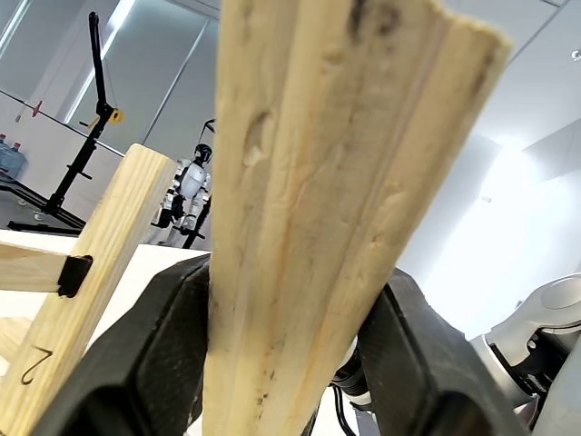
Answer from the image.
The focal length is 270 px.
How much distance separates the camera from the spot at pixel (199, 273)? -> 2.8 inches.
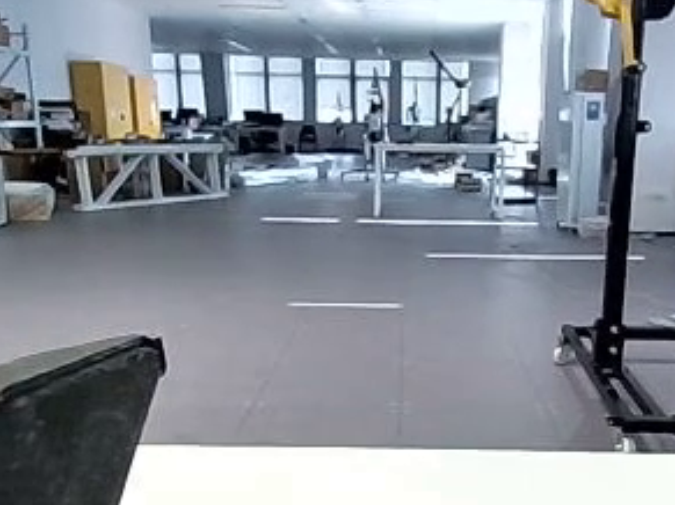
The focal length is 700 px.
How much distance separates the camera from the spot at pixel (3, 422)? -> 2.7 inches.
